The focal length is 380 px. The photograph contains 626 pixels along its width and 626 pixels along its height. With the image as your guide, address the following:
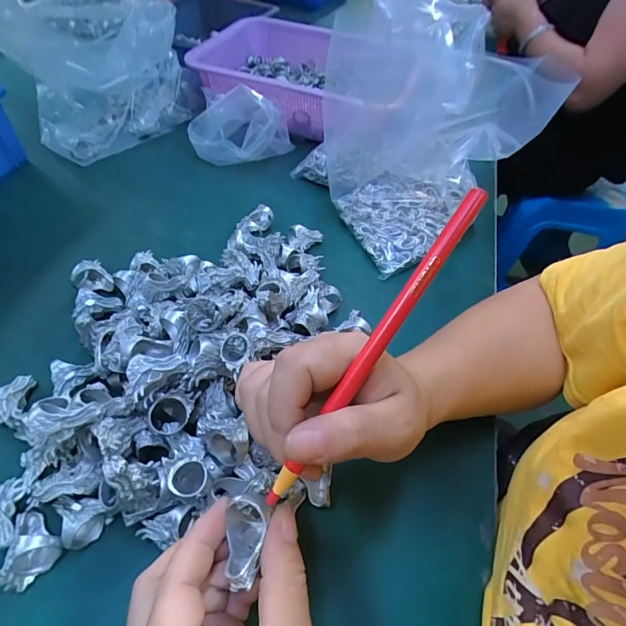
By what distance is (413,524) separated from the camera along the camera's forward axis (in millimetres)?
258

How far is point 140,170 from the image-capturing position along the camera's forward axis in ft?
1.591

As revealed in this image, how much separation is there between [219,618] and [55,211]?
17.39 inches

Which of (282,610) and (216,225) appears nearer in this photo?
(282,610)

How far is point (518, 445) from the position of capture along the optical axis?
0.338 metres

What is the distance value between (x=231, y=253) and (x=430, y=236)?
213mm

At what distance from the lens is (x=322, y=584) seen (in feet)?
0.773

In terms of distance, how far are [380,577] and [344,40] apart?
640 mm

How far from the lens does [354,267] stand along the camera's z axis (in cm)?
40.7

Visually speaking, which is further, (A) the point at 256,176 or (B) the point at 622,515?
(A) the point at 256,176

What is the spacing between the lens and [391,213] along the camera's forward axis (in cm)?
41.9

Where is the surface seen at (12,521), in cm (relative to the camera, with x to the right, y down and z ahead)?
(-18.5, 12.8, 23.4)

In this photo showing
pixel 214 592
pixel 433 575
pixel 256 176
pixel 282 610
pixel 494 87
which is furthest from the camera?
pixel 256 176

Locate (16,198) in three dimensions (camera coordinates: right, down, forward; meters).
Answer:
(-0.348, -0.134, 0.448)

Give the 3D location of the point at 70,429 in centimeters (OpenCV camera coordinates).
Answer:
(-14.2, 6.8, 22.3)

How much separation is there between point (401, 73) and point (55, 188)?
410mm

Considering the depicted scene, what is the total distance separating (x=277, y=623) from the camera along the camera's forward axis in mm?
150

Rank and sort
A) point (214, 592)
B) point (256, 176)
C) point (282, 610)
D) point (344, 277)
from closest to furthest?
point (282, 610) < point (214, 592) < point (344, 277) < point (256, 176)

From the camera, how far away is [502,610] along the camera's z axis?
196mm

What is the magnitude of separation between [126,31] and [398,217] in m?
0.426

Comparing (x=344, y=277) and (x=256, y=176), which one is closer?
(x=344, y=277)

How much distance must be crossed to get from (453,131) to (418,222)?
92 millimetres

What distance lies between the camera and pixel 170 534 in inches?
8.99
